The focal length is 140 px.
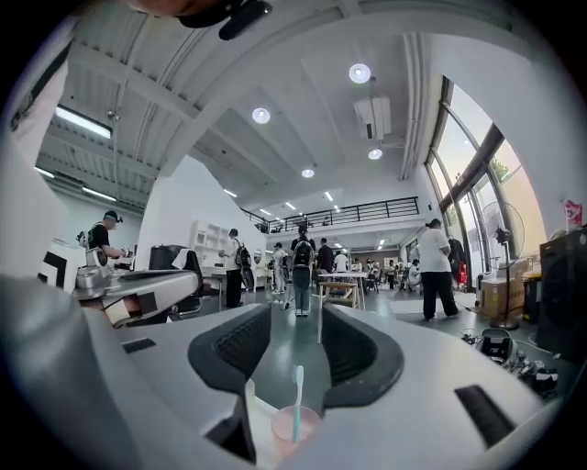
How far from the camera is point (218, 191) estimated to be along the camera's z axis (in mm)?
3700

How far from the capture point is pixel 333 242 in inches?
260.00

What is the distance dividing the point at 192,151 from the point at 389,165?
343.16 inches

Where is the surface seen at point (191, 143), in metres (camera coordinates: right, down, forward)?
(-1.365, -1.219, 1.367)

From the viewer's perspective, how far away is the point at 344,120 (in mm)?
3846

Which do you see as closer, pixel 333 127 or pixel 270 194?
pixel 333 127

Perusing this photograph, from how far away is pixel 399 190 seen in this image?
479.7cm

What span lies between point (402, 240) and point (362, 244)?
6.195 ft

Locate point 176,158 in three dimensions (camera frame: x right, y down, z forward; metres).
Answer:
(-1.810, -1.190, 1.564)

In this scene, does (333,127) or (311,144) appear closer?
(333,127)

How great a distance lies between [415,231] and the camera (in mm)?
4996

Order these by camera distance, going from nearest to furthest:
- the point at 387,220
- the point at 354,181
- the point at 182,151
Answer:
the point at 182,151, the point at 387,220, the point at 354,181

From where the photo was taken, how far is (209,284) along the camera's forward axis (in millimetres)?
1719

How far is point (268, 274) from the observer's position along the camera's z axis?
486.3 cm

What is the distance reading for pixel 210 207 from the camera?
3.44 metres

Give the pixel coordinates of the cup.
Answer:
(296, 426)

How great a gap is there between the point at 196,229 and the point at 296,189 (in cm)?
512.0

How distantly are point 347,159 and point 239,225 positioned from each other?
5.29 metres
